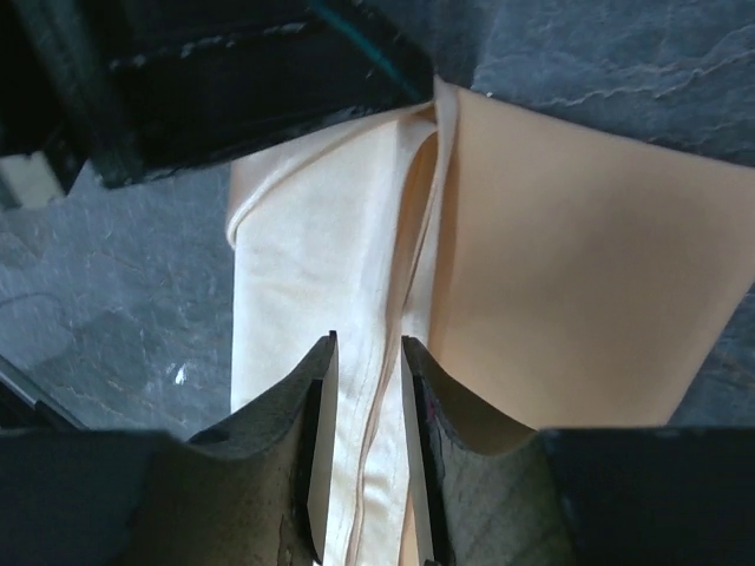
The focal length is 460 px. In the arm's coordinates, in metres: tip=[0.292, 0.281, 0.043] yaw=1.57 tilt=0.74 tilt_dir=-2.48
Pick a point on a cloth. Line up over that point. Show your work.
Cloth: pixel (570, 264)
Where the gripper would land: (397, 327)
Gap right in the picture: about 0.054 m
Gap up in the picture: about 0.027 m
Picture right, in the arm's axes = (cos(yaw), sin(yaw)) = (cos(1.57), sin(1.57)) = (0.001, 1.000)
Picture up, in the arm's axes = (-sin(yaw), cos(yaw)) = (-1.000, 0.001)
Move = gap right * picture right + gap up * picture up = 0.054 * (0.001, 1.000) + 0.027 * (-1.000, 0.001) = (-0.027, 0.054) m
Goal = tip + move = (0.292, 0.281) + (-0.027, 0.054) = (0.265, 0.335) m
Distance to move = sqrt((-0.027)^2 + 0.054^2) = 0.060 m
Lined up to begin with (within 0.02 m)? 0.060 >= 0.02, so no
